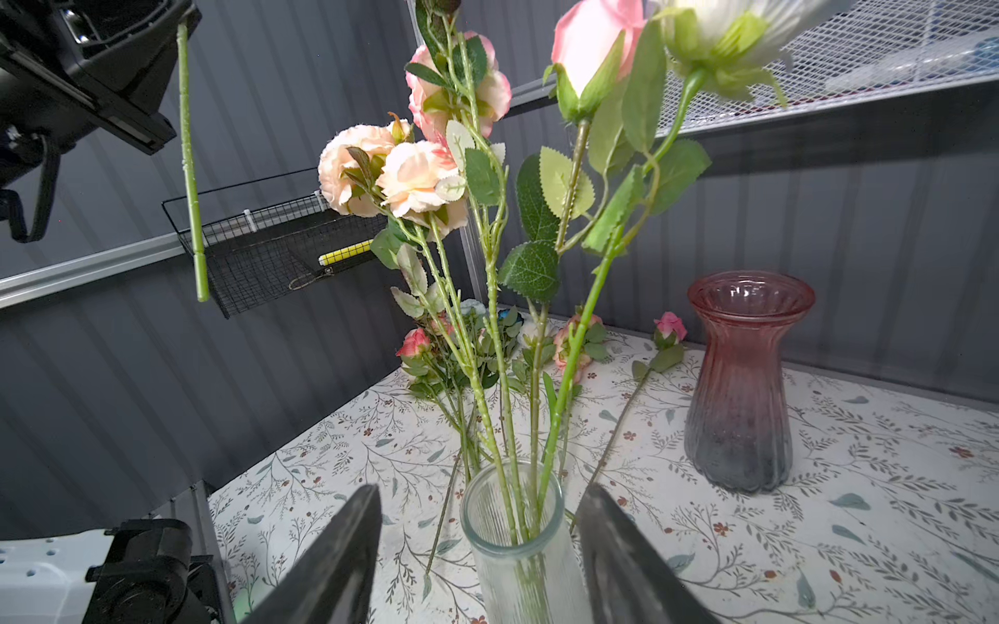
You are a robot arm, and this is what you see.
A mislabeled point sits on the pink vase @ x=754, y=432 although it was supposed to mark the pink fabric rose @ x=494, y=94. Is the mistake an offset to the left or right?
right
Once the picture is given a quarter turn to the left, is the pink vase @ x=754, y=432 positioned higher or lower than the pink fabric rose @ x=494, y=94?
higher
